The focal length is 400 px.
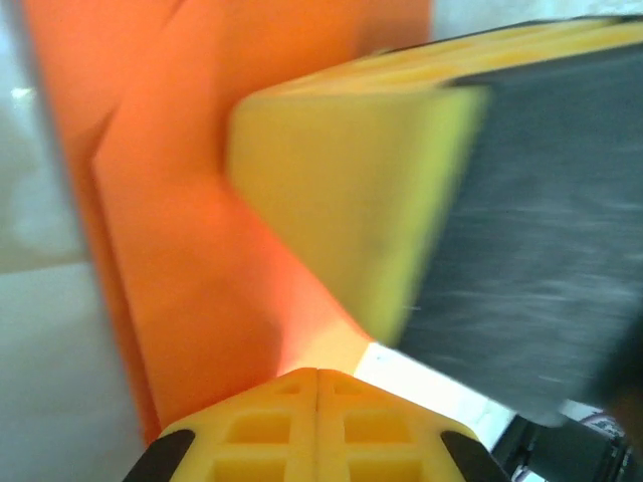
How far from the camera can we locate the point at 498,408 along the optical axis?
0.300 m

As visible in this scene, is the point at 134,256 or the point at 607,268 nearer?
the point at 607,268

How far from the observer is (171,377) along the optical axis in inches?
3.05

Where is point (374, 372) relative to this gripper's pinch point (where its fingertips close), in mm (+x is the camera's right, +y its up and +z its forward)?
(20, -11, 45)

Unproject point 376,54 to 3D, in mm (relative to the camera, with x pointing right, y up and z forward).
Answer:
(14, 42, 88)

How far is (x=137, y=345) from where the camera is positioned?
7.1 centimetres

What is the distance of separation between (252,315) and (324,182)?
4.7 centimetres

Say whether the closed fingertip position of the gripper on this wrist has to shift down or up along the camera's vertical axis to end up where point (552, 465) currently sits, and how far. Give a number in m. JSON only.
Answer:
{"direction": "down", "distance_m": 0.161}

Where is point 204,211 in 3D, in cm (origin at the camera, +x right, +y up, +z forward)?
(-2.0, 0.6, 7.2)

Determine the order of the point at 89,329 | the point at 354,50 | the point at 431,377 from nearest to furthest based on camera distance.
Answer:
the point at 89,329
the point at 354,50
the point at 431,377

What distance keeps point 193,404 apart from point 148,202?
0.045m

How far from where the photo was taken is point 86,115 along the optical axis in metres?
0.055

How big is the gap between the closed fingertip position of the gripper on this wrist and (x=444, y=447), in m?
0.040

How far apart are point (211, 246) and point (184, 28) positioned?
0.037 meters

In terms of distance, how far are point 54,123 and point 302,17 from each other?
4.8 centimetres

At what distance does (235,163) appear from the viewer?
69 mm

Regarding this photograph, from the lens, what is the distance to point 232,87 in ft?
0.227

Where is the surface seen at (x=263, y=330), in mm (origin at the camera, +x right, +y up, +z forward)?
(-12, -20, 92)

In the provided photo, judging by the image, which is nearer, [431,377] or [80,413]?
[80,413]

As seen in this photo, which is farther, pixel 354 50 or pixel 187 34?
pixel 354 50

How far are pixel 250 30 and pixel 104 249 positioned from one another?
0.146 feet

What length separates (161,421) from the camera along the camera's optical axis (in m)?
0.079

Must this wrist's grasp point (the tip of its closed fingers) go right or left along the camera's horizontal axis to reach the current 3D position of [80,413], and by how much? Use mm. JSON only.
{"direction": "left", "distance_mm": 41}

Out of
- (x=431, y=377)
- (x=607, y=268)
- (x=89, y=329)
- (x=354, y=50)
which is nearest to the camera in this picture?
(x=607, y=268)

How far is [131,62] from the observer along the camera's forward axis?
5.7 centimetres

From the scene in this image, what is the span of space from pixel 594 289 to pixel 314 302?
0.067 meters

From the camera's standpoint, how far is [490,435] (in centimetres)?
30.8
